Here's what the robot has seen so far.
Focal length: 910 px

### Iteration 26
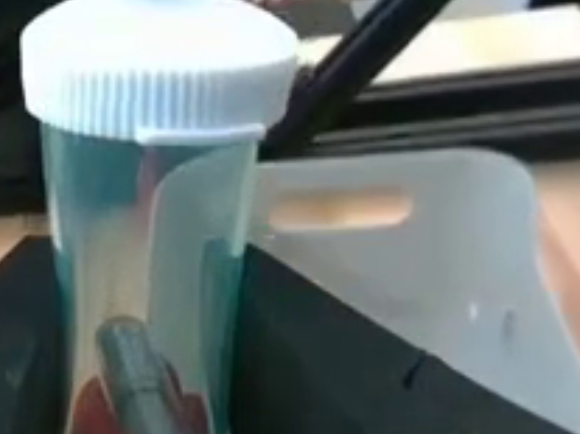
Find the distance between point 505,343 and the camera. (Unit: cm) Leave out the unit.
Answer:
40

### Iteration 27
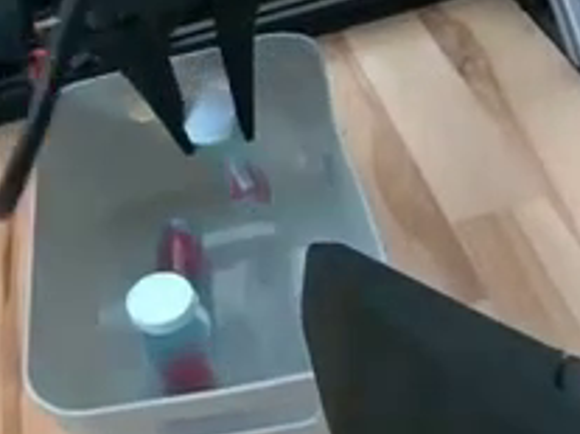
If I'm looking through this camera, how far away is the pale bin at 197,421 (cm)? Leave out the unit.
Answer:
31
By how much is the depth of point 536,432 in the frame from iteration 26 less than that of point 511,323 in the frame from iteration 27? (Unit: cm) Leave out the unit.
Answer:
34
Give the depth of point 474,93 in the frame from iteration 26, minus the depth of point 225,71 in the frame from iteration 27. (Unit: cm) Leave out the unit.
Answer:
15
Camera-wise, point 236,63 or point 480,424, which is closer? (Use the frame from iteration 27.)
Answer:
point 480,424
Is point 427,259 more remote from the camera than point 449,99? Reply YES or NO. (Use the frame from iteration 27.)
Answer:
NO
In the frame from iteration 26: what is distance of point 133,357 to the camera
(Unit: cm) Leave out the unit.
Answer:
9
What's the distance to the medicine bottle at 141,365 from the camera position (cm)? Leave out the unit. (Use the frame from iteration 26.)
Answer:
9
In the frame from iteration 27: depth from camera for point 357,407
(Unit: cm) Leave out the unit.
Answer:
10
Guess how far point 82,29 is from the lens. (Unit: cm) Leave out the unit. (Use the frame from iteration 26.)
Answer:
8
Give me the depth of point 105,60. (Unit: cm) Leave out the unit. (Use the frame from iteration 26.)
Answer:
8
